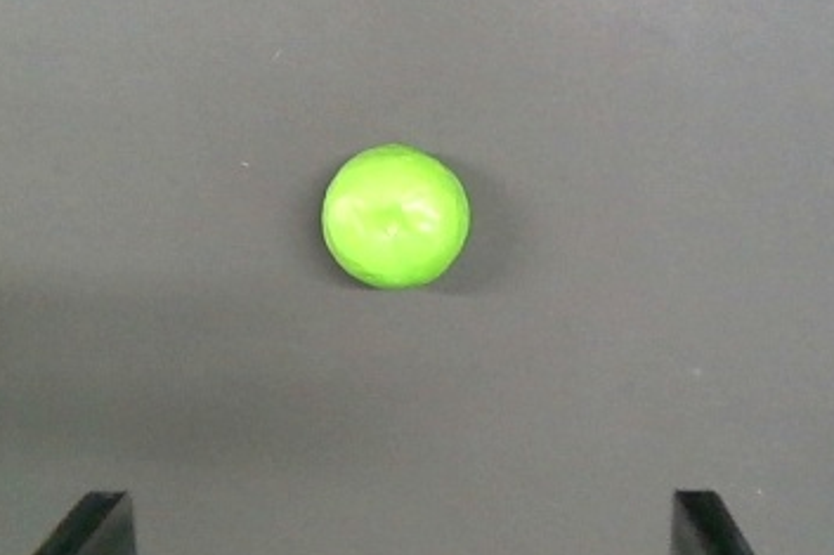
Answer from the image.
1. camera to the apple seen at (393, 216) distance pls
0.460 meters
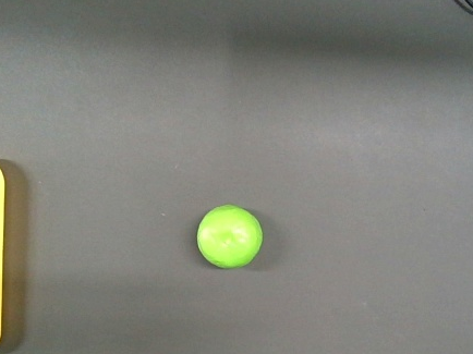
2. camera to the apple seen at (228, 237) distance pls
0.482 meters
